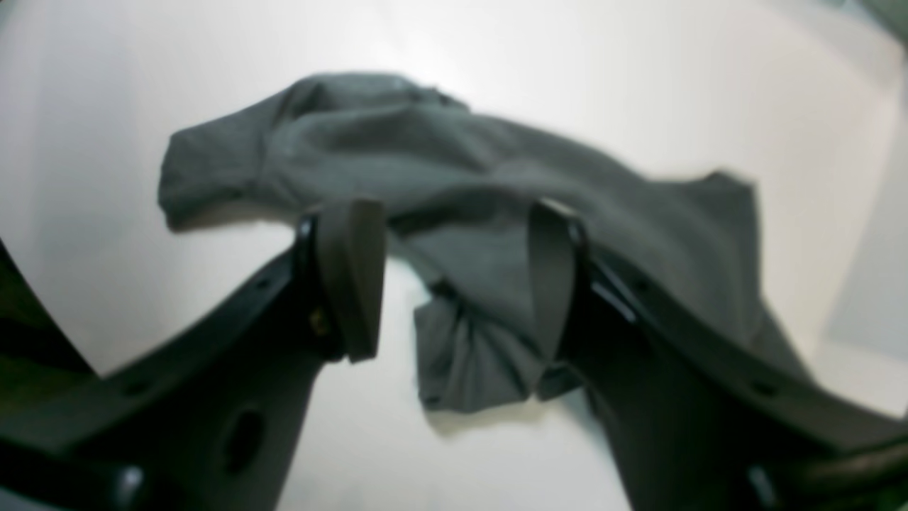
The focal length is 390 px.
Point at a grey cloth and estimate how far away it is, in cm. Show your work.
Position in the image: (357, 133)
Edge pixels: (443, 408), (526, 127)
Size in the image = √((526 - 443)² + (408 - 127)²) = 293 px
Real size ≈ 23.1 cm
Depth = focal length · real size / size in the image = 390 · 23.1 / 293 = 30.7 cm
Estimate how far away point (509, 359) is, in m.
0.275
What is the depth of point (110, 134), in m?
0.334
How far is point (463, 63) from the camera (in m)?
0.350
